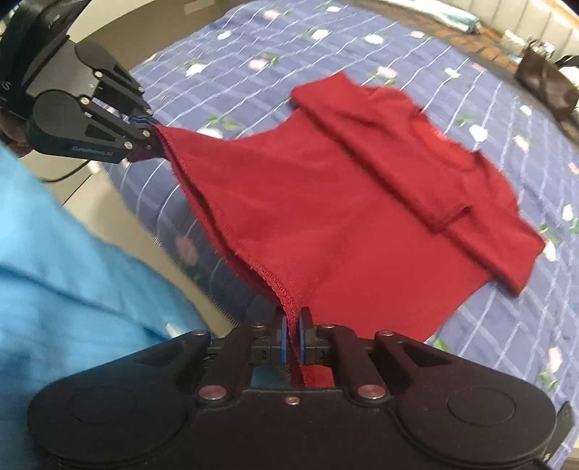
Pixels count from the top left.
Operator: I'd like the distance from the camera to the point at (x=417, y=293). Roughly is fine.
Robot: ~305 millimeters
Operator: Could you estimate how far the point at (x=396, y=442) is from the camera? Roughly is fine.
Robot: ~40 millimeters
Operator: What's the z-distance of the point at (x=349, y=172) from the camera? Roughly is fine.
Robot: ~376 millimeters
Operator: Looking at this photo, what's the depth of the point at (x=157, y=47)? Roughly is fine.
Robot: ~1197 millimeters
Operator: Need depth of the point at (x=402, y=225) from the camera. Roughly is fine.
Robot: ~344 millimeters
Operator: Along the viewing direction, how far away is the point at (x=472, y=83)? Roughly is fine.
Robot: ~513 millimeters
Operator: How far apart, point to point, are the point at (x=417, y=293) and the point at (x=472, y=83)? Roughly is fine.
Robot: ~646 millimeters
